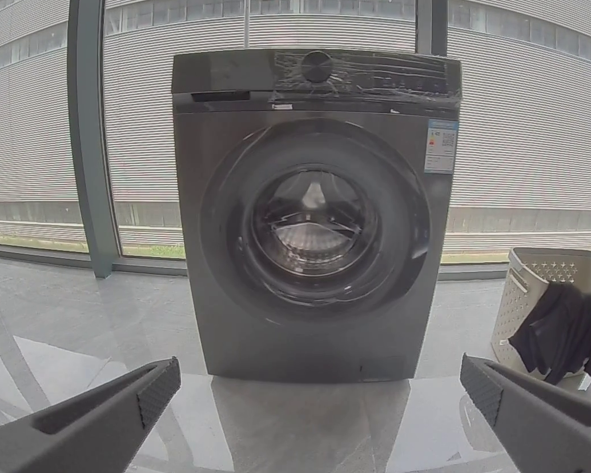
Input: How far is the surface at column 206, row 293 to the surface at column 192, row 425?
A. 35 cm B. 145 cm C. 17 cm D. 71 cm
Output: A
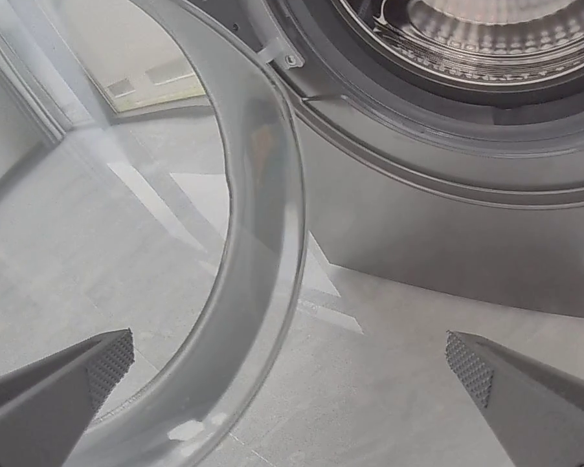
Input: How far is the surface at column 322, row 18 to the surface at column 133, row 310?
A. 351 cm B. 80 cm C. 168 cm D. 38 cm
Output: B
